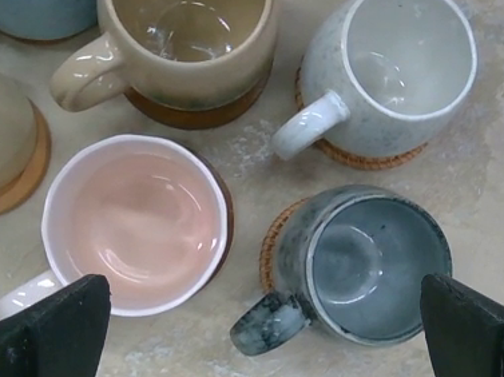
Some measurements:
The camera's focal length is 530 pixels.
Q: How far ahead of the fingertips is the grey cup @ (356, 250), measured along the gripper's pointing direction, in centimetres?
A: 12.7 cm from the fingertips.
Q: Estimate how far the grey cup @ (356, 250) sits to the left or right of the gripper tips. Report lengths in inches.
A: Estimate: 2.4 in to the right.
